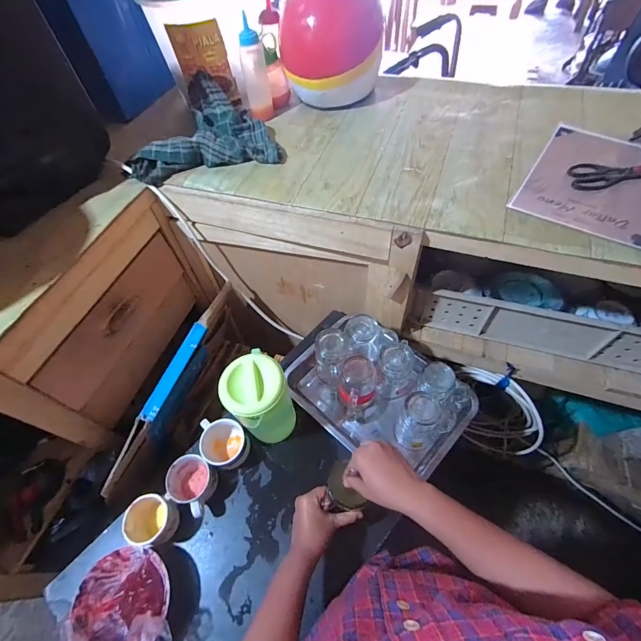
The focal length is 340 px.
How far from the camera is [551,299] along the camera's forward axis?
813mm

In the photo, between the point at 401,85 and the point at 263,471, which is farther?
the point at 401,85

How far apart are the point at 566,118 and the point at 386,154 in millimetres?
395

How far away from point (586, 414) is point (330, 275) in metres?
1.064

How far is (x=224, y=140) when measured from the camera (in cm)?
73.6

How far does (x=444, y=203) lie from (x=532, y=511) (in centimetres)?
125.5

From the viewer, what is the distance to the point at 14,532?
2.120 feet

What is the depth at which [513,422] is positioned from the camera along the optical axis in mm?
1021

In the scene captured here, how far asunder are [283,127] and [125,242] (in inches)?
17.92

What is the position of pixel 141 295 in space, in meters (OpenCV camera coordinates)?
(-0.411, -0.056, 0.773)

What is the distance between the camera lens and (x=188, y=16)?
2.556 feet

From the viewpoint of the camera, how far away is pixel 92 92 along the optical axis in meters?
0.809

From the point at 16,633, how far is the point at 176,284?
1.464m

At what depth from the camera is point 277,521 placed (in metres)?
0.622

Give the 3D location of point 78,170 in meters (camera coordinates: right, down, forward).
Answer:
(-0.508, -0.313, 0.716)

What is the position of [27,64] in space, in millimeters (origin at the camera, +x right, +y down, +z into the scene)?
(-499, -434, 586)

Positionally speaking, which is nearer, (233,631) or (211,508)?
(233,631)

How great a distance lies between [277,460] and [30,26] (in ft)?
3.091

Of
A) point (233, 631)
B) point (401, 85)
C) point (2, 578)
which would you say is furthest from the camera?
point (401, 85)

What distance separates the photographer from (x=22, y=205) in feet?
2.152

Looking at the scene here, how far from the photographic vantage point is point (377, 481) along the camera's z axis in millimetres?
459

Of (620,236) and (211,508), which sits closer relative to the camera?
(620,236)

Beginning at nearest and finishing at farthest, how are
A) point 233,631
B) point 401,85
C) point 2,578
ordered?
point 233,631 → point 2,578 → point 401,85
